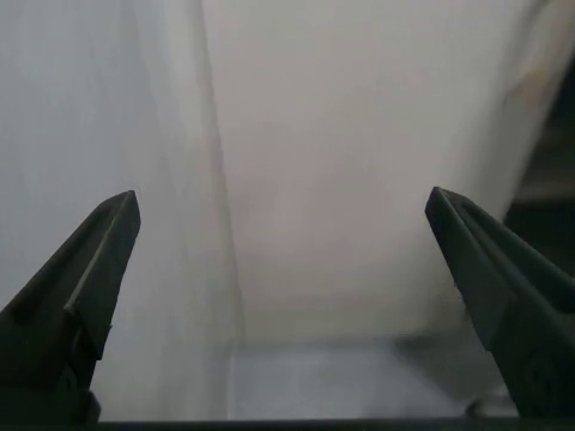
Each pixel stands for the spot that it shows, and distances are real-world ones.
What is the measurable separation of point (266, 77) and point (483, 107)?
0.259m

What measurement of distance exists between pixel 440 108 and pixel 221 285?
1.316ft

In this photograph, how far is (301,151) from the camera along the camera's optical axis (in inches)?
19.29

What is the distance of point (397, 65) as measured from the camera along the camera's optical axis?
0.436 meters

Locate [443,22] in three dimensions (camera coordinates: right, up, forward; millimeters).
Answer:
(160, 199, 413)

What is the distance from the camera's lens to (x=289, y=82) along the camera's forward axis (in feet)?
1.428

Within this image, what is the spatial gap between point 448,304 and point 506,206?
0.705ft

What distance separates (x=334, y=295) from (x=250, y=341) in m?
0.195

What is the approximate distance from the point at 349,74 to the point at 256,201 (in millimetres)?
199

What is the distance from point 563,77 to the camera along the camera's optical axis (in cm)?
46.3

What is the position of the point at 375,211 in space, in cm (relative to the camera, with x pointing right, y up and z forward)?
(12.2, 0.6, 55.8)

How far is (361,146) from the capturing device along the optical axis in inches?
19.44

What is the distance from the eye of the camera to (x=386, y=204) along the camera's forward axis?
0.552m

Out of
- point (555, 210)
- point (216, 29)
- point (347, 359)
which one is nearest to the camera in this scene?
point (216, 29)

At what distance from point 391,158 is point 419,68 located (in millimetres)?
112

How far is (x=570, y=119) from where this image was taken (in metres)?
0.495

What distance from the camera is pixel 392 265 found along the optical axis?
626 millimetres

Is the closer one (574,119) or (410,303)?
(574,119)

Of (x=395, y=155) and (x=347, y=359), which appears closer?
(x=395, y=155)

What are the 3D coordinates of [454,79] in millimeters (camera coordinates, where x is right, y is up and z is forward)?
(186, 153, 452)

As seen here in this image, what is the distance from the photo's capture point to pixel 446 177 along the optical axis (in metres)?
0.533

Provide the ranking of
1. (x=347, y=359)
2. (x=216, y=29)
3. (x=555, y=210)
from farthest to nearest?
(x=347, y=359)
(x=555, y=210)
(x=216, y=29)

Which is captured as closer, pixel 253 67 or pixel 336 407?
pixel 253 67
